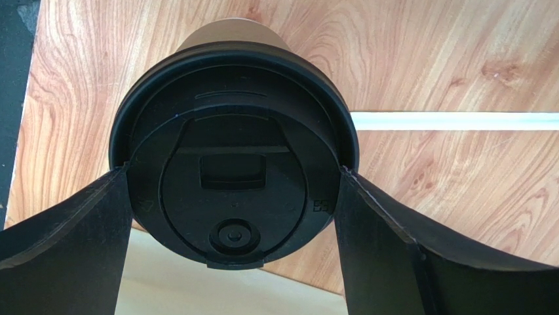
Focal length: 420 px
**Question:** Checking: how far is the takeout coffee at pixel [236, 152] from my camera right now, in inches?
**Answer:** It's 5 in away.

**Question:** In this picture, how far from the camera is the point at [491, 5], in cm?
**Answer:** I'd estimate 27 cm.

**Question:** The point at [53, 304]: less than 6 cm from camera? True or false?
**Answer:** False.

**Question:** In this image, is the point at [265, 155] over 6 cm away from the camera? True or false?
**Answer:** True.

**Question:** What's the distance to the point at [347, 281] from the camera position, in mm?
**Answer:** The point at [347, 281] sits about 129 mm away.

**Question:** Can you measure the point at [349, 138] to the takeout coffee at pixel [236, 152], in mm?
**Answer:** Around 42 mm.

